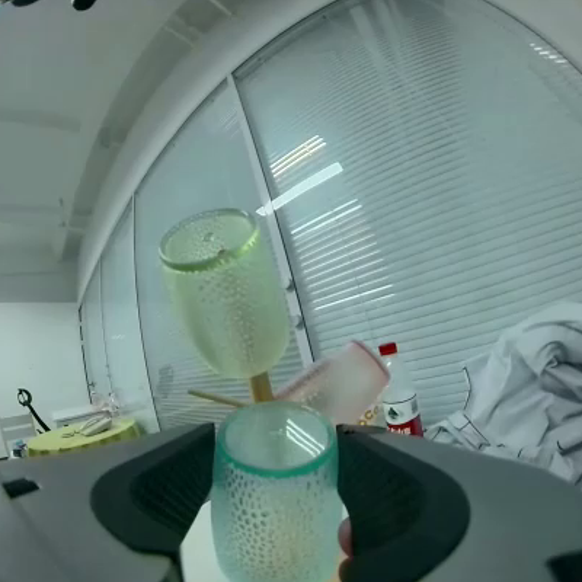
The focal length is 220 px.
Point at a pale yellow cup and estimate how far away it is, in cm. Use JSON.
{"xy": [227, 293], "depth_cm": 10.5}
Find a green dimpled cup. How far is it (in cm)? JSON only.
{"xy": [272, 518], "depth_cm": 7.1}
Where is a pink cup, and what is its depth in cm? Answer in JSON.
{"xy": [336, 376], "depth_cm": 19.1}
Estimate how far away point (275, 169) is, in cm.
64.0
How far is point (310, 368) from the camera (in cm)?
20.9
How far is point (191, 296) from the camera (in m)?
0.106
